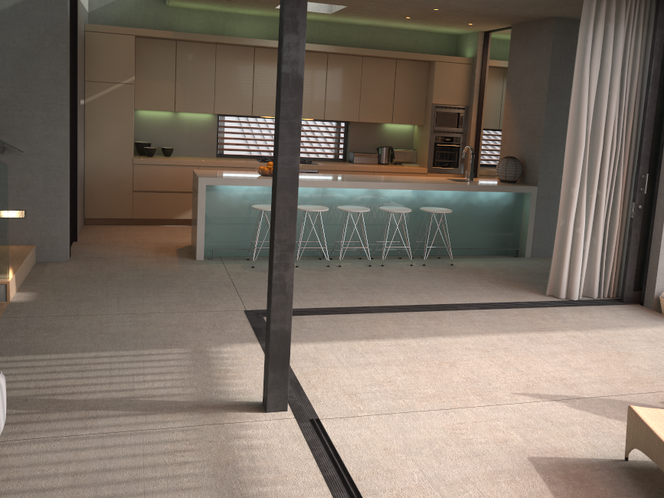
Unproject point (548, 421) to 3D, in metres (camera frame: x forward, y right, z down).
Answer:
(3.98, 1.26, 1.00)

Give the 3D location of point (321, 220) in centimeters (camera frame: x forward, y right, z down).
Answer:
(782, -12, -33)

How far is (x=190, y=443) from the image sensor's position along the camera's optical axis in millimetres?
3490

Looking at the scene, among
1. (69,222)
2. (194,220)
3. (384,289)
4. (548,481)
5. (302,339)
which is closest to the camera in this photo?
(548,481)

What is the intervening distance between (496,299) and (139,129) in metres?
5.63

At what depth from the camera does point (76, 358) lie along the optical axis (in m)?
4.50

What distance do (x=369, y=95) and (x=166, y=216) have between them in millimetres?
3376

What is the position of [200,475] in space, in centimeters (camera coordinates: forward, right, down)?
(321, -61, 104)

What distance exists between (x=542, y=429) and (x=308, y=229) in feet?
14.3

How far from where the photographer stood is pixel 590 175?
21.2 feet

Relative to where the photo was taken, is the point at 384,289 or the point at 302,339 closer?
the point at 302,339

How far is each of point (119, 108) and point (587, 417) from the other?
6.93 m

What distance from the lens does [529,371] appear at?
15.5 ft

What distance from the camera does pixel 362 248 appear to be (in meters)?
7.92

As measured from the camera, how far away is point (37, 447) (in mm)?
3391

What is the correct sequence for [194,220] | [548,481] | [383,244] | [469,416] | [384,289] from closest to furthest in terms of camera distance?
1. [548,481]
2. [469,416]
3. [384,289]
4. [194,220]
5. [383,244]

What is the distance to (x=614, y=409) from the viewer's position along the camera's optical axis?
4.19 metres

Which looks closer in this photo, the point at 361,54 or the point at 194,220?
the point at 194,220

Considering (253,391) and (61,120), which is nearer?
(253,391)

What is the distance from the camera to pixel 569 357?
5060mm

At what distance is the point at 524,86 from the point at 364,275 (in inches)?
137

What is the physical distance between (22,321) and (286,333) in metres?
2.46

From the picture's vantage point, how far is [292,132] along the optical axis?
3567mm
